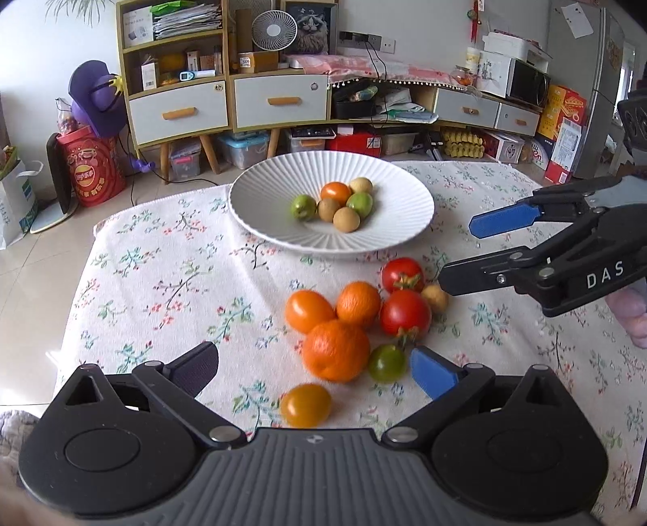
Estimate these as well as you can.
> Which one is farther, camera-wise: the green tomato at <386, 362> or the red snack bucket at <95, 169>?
The red snack bucket
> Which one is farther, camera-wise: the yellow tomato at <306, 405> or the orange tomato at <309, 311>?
The orange tomato
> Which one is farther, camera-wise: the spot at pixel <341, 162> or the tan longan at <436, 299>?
The spot at pixel <341, 162>
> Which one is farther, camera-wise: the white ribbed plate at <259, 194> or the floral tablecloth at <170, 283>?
The white ribbed plate
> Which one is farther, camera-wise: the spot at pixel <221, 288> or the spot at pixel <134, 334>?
The spot at pixel <221, 288>
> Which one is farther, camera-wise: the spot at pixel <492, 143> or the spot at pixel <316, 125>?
The spot at pixel <492, 143>
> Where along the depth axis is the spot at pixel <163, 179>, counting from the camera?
42.4 in
